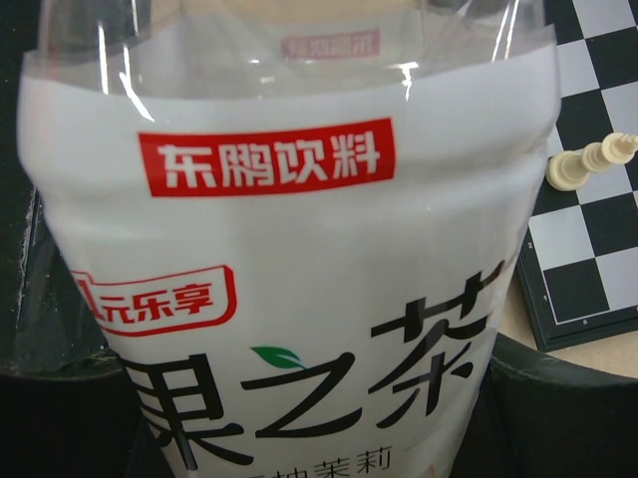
### Determine whether the spot at (x=93, y=458) is positioned at a distance of less than 4 cm from the camera. True or false?
False.

### How far does the spot at (x=352, y=433) lie from the point of view of this shot? Answer in centimeters. No need to be exact.
6

### What is the depth value of the spot at (x=598, y=359)? Answer in centimeters. No need to be exact.
26

### Could you estimate how far the spot at (x=410, y=442) is from the camera? Answer in centimeters. No need to be exact.
7

